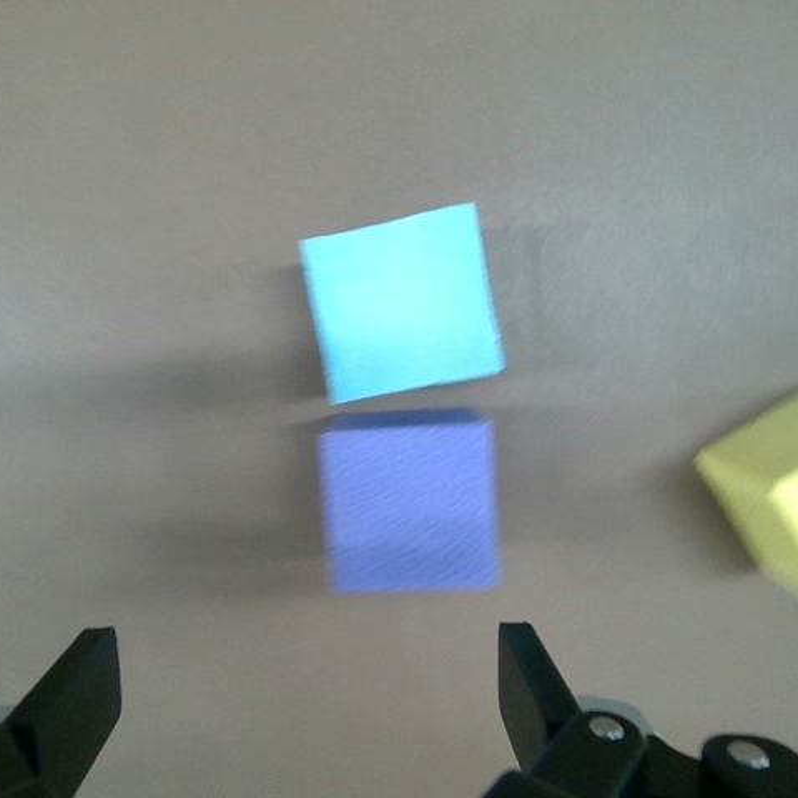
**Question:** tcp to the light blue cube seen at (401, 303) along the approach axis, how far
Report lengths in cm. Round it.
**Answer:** 7 centimeters

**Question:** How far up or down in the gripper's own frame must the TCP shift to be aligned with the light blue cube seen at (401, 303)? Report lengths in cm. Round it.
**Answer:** 9 centimeters up

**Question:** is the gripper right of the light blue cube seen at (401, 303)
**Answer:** No

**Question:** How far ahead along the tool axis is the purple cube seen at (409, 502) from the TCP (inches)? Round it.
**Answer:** 3 inches

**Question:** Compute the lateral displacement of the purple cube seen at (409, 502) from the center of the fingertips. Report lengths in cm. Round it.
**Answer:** 3 centimeters to the right

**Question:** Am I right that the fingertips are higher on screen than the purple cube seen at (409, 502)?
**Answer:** No

